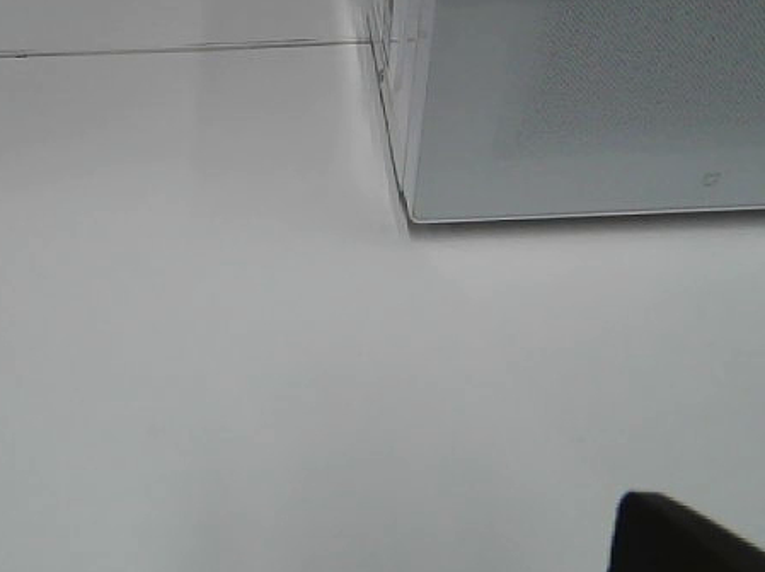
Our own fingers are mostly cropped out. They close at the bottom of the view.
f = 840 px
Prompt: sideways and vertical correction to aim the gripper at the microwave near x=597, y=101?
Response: 174 mm right, then 31 mm up

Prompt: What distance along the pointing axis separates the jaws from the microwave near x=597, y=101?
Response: ~350 mm

